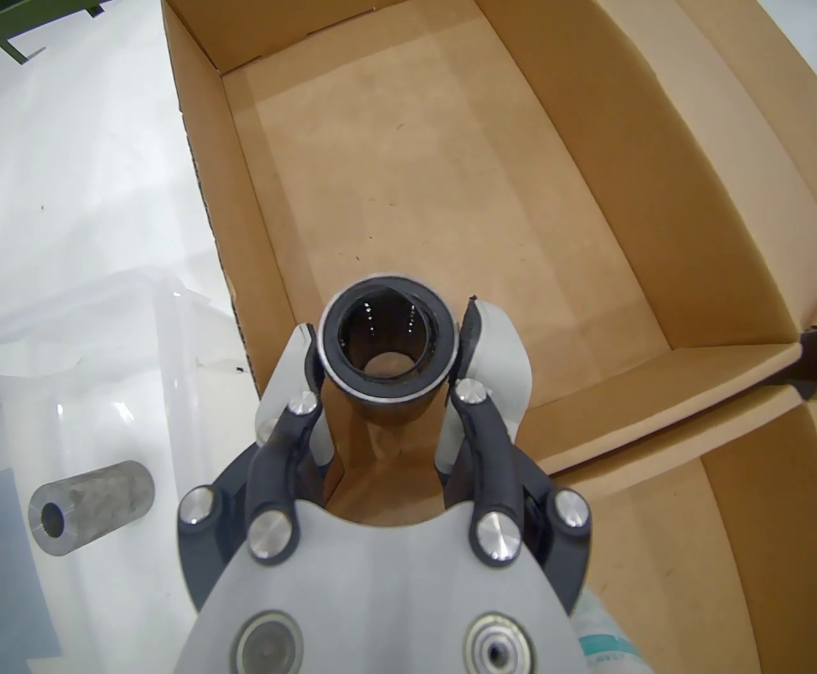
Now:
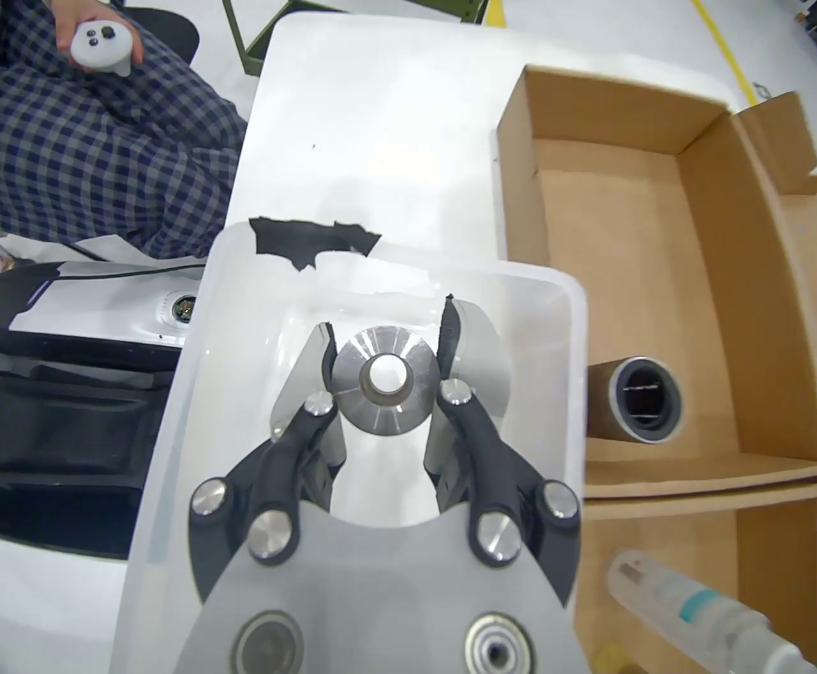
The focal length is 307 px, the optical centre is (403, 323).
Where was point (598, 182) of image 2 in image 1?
[359, 70]
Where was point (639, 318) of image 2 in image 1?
[458, 226]
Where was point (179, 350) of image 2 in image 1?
hidden
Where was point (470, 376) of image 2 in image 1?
moved
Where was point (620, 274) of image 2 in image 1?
[416, 178]
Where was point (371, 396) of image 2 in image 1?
moved
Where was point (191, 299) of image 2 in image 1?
hidden
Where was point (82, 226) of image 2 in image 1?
out of view
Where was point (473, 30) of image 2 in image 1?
out of view
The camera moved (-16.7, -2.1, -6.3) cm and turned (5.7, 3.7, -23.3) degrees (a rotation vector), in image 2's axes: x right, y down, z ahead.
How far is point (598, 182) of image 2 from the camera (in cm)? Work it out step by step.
Same point in image 1: (359, 70)
Lens distortion: too large to triangulate
Depth by eye ≈ 29.0 cm
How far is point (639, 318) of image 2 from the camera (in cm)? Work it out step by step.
Same point in image 1: (458, 226)
Lens distortion: too large to triangulate
Depth by eye ≈ 25.8 cm
